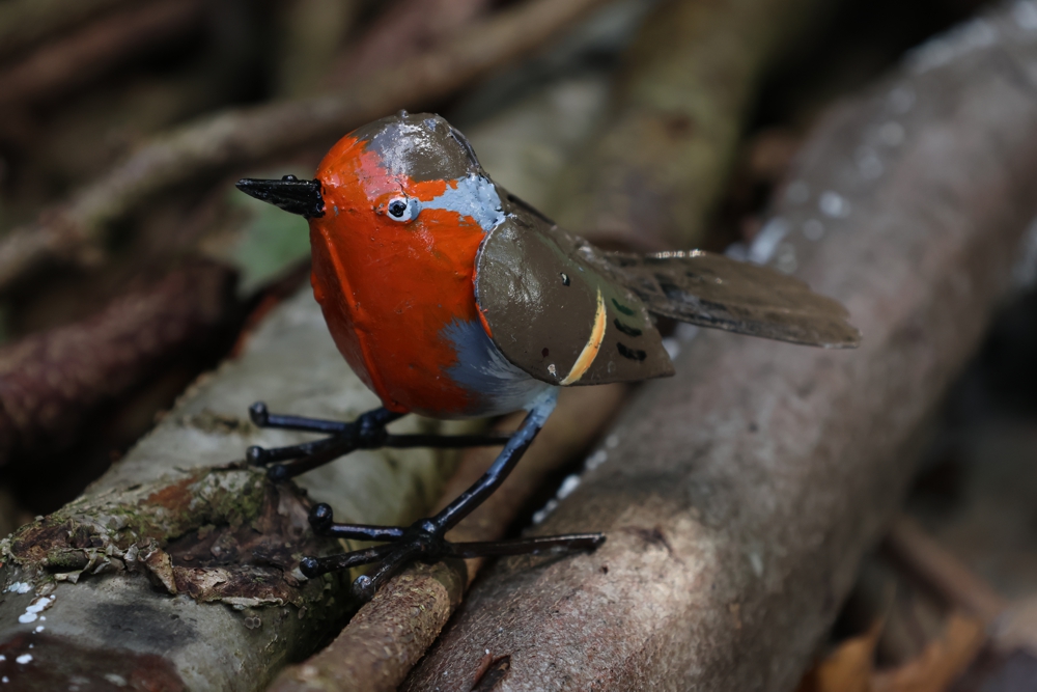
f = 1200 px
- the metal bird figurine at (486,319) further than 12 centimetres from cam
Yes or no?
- yes
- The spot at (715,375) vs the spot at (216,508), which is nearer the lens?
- the spot at (216,508)
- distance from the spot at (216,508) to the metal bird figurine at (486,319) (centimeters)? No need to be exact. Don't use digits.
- eight centimetres
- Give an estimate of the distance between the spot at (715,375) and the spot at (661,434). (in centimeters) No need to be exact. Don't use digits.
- four centimetres
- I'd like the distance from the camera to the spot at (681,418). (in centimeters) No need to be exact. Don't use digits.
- thirty-nine centimetres
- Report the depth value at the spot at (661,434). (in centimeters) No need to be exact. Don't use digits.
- thirty-nine centimetres
